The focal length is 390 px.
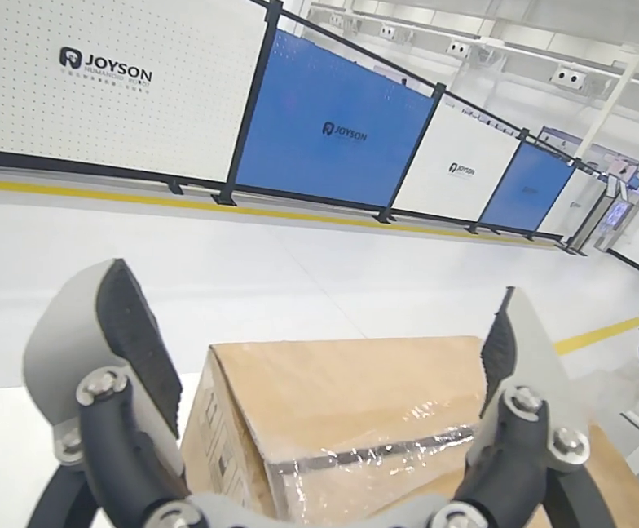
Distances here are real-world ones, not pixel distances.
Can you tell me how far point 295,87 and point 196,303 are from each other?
1.512m

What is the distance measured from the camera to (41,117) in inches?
69.70

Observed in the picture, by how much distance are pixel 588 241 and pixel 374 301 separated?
5.417 m

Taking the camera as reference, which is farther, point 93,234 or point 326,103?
point 326,103

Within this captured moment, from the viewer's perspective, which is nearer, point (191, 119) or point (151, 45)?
point (151, 45)

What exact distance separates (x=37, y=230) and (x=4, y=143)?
546 millimetres

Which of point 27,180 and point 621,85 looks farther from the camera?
point 621,85

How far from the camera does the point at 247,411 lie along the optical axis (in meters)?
0.231

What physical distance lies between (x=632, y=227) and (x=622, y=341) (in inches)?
175.27

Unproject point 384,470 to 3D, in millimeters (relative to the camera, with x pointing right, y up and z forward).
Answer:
(39, -123, 228)

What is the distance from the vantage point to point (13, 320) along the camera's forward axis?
1.156m

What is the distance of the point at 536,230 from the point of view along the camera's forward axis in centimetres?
494.6

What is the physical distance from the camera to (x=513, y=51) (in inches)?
321.15

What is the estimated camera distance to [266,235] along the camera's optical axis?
7.562 feet

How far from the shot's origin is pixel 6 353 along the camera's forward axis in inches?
41.55

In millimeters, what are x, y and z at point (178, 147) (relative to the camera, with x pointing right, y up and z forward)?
(-797, 659, 2195)

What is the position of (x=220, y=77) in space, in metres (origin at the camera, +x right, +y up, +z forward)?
(-0.536, 1.011, 2.106)

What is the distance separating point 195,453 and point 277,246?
1961 millimetres

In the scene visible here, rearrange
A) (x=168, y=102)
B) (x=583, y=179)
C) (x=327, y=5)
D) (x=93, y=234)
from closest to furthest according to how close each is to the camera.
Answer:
(x=93, y=234)
(x=168, y=102)
(x=583, y=179)
(x=327, y=5)

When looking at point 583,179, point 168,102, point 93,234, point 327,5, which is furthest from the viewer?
point 327,5

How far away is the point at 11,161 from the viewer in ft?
5.901

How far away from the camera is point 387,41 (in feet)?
29.214

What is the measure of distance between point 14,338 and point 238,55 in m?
1.718
